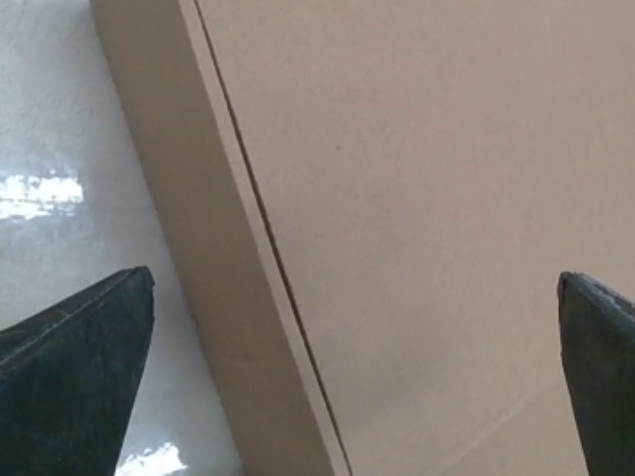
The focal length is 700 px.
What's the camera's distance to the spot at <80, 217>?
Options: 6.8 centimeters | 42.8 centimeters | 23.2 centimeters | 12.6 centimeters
23.2 centimeters
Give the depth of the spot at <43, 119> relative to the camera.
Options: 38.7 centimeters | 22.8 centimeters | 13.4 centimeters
22.8 centimeters
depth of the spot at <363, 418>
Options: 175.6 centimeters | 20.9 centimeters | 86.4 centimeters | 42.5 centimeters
20.9 centimeters
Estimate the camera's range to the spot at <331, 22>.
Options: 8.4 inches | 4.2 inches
8.4 inches
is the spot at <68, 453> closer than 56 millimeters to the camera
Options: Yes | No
No
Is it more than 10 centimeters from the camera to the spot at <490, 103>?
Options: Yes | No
Yes
